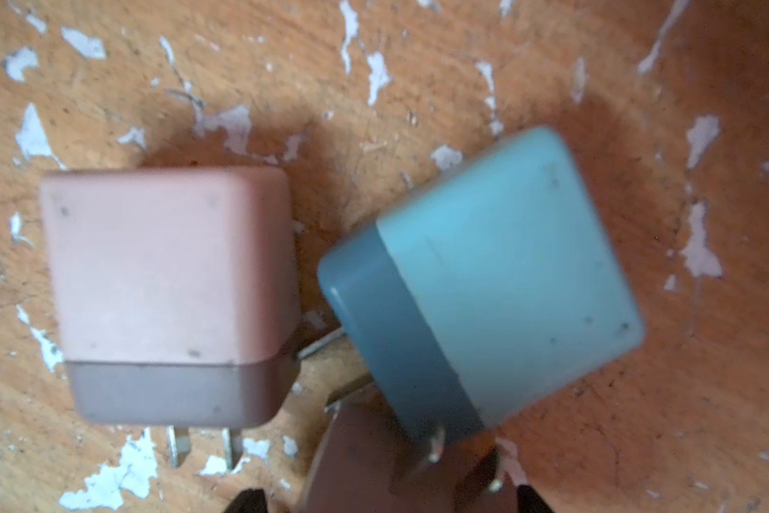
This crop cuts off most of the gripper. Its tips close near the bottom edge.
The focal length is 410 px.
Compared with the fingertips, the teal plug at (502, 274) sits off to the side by 1.9cm to the right.
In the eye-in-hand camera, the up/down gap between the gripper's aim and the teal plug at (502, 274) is 5.8cm up.
